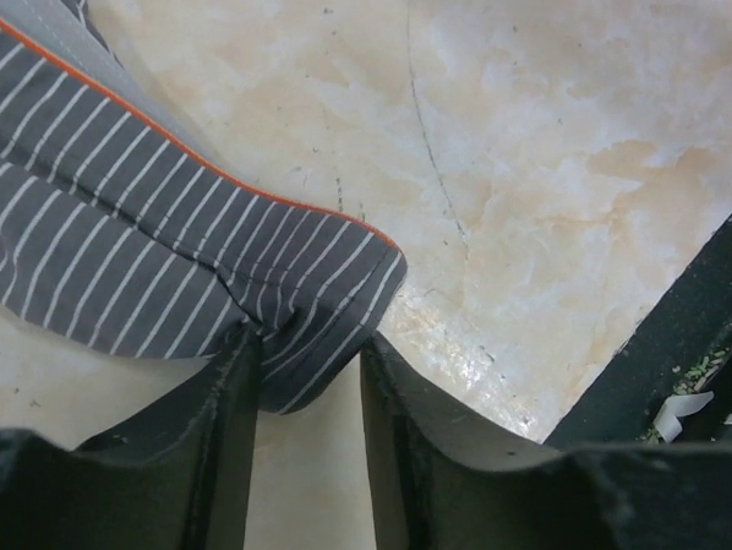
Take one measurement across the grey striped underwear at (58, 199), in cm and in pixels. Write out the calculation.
True size ~ 7.9 cm
Edge pixels: (7, 307), (122, 67)
Size in the image = sqrt((122 - 7)**2 + (307 - 67)**2) = 266 px
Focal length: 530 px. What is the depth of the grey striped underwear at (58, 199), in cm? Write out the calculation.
Distance from the camera = focal length * true size / size in the image = 530 * 7.9 / 266 = 15.7 cm
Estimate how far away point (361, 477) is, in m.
0.160
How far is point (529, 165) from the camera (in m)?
0.189
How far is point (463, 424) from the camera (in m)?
0.083
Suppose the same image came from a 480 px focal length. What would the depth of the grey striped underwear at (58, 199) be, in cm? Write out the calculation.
Distance from the camera = focal length * true size / size in the image = 480 * 7.9 / 266 = 14.3 cm
